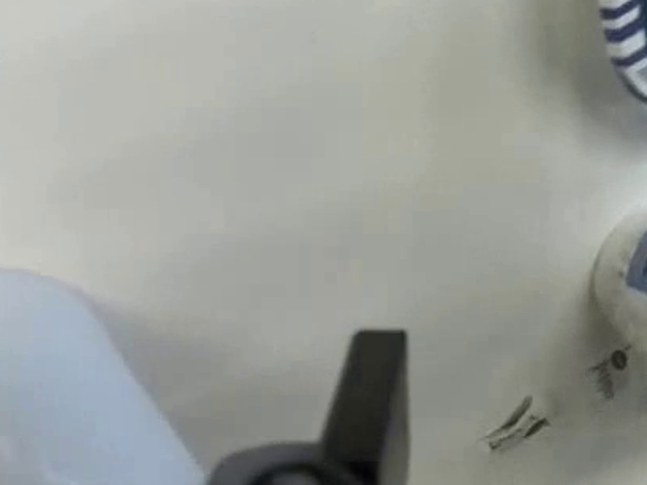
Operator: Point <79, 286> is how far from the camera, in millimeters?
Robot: 362
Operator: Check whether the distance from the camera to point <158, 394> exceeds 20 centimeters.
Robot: Yes.
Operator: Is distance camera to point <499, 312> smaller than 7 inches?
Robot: No.
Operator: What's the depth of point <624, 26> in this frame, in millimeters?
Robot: 354
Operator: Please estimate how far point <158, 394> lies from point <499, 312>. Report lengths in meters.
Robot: 0.132
